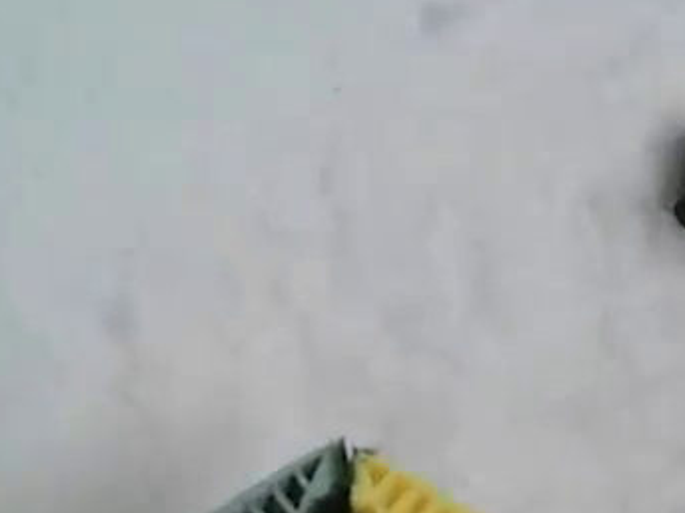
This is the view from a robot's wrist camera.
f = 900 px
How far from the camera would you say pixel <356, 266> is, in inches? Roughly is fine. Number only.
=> 8
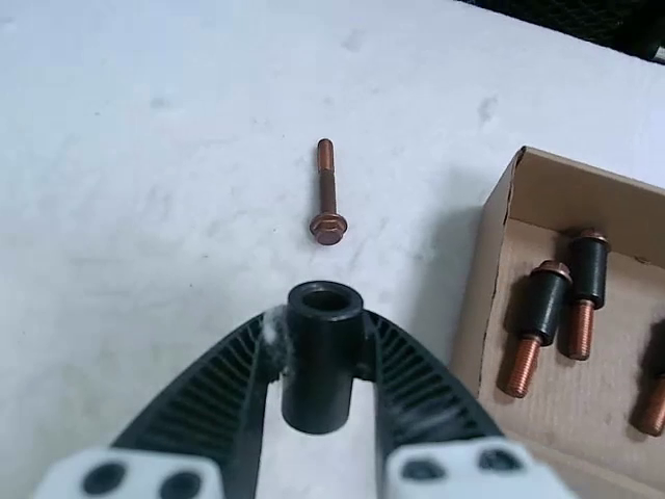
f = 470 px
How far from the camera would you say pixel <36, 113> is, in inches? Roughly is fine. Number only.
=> 11
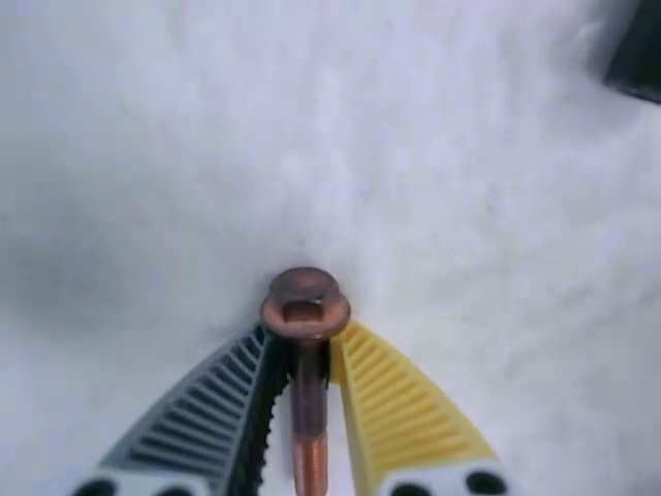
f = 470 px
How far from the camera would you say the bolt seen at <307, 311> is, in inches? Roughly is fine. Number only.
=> 4
